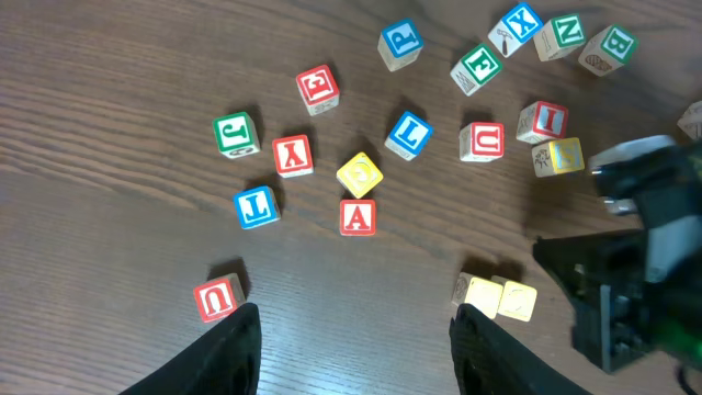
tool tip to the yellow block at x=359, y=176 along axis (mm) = 215
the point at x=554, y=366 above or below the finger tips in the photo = below
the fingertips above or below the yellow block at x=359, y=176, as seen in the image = below
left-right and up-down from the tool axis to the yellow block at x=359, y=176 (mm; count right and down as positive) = 5, 47
